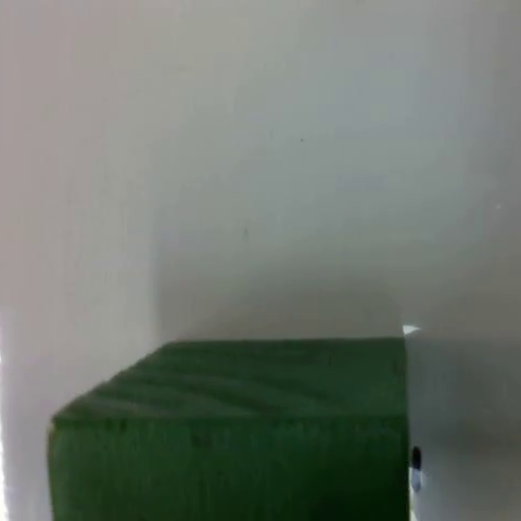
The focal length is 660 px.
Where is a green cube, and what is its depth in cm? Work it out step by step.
Location: (286, 429)
Endpoints: (51, 429), (407, 429)
Apparent span = 407 - 51 = 356 px
Actual span ≈ 5.0 cm
Distance from the camera = focal length · actual span / apparent span = 660 · 5.0 / 356 = 9.3 cm
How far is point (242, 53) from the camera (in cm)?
13.5
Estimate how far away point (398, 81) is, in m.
0.13
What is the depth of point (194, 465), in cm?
9.1
